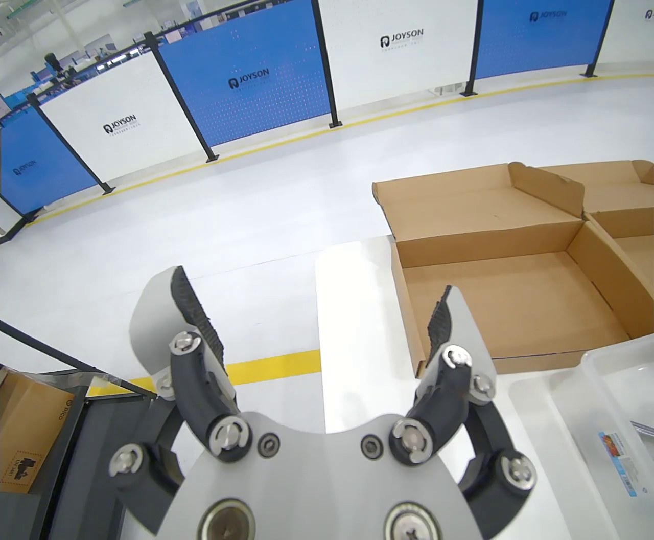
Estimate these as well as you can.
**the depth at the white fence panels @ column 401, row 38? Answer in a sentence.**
Measured from the camera, the white fence panels @ column 401, row 38 is 210.6 cm away.

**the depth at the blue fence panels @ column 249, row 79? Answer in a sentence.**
Measured from the camera, the blue fence panels @ column 249, row 79 is 237.9 cm away.

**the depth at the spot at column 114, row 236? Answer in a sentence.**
Measured from the camera, the spot at column 114, row 236 is 212.5 cm away.

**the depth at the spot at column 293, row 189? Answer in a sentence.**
Measured from the camera, the spot at column 293, row 189 is 204.6 cm away.

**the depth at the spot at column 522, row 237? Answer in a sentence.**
Measured from the camera, the spot at column 522, row 237 is 42.3 cm away.

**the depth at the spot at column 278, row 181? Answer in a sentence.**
Measured from the camera, the spot at column 278, row 181 is 219.3 cm away.

